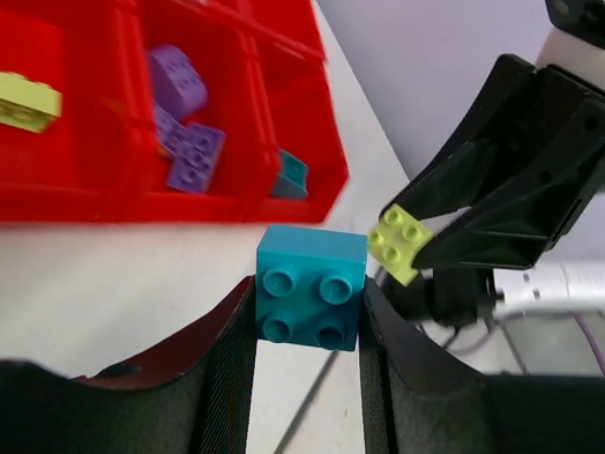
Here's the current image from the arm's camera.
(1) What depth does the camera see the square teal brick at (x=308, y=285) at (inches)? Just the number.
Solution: 5.1
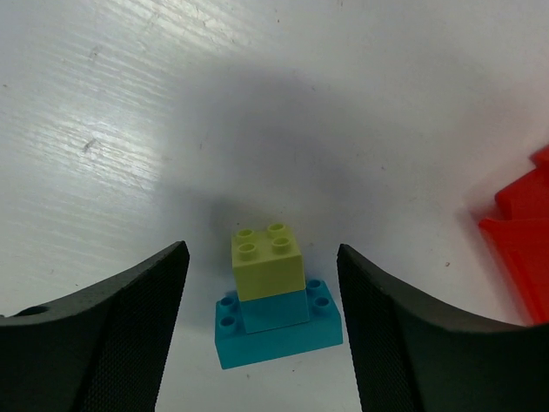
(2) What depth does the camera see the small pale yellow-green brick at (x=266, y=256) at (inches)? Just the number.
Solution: 6.0
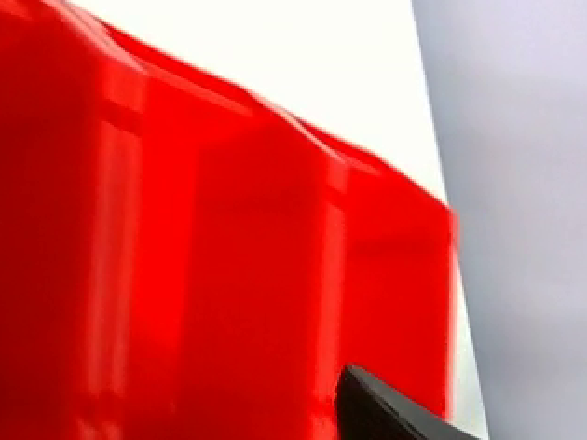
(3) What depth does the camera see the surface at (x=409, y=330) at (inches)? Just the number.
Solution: 16.1
